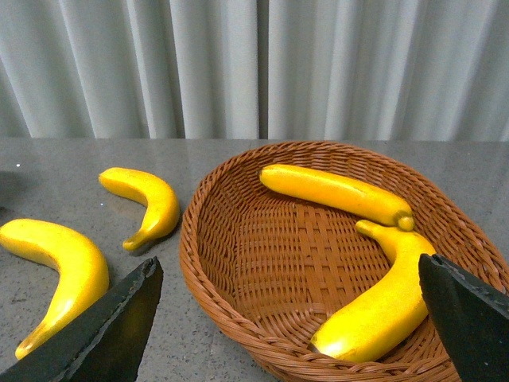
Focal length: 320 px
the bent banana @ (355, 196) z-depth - 35.8 cm
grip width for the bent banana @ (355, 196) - 3.8 cm
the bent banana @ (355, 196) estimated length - 17.7 cm
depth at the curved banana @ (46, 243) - 31.0 cm
